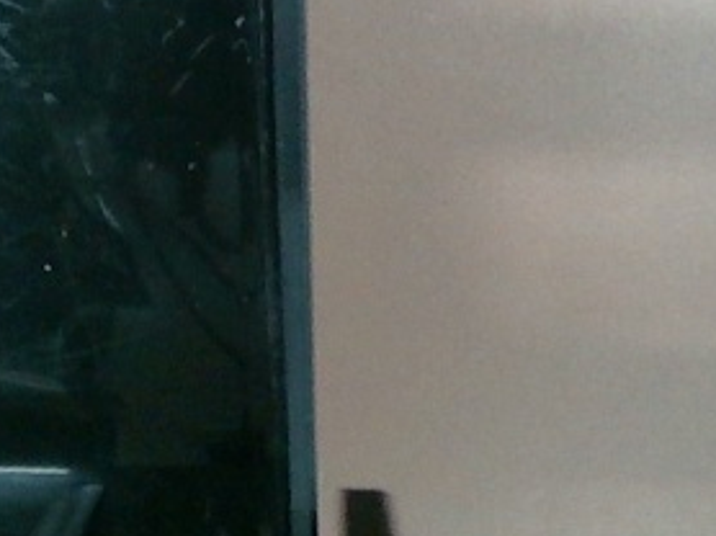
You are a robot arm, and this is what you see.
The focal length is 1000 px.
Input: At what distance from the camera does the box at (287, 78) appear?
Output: 4.6 inches
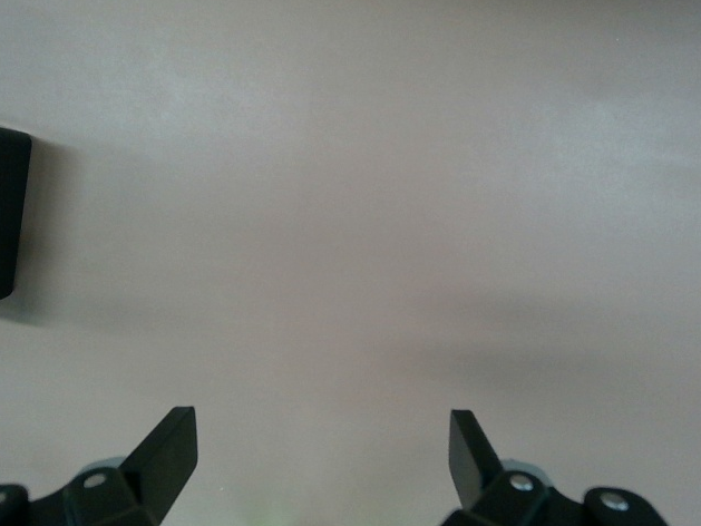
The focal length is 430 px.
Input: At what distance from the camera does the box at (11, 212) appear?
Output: 20.9 inches
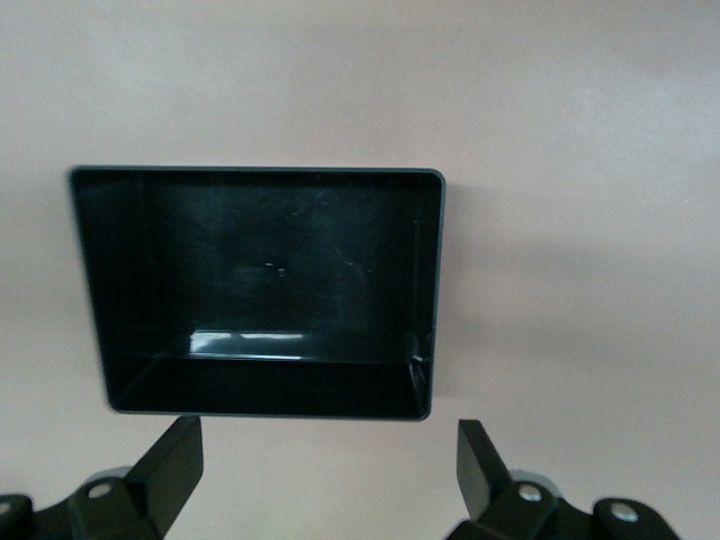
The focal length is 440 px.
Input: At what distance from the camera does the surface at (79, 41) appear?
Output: 16.9 inches
